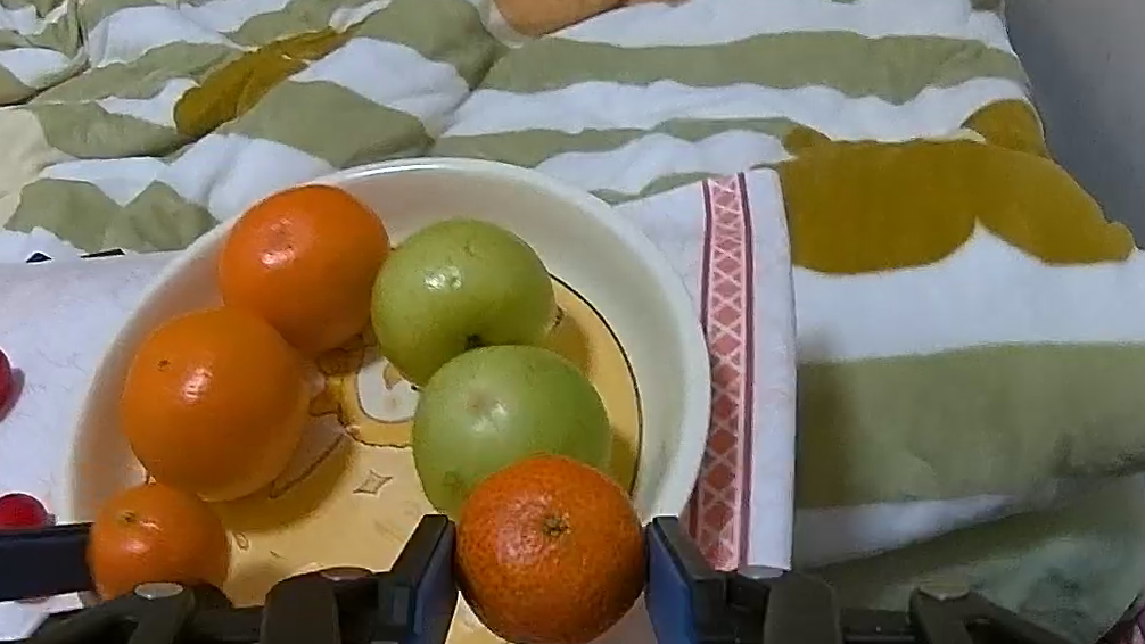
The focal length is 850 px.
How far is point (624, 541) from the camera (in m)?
0.128
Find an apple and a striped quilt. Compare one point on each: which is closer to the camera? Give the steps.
Apple: at (460, 285), depth ≈ 23.5 cm
Striped quilt: at (624, 22), depth ≈ 74.7 cm
Compare the depths: 23.5 < 74.7
Closer: apple
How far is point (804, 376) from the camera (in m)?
0.406
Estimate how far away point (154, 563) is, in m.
0.182
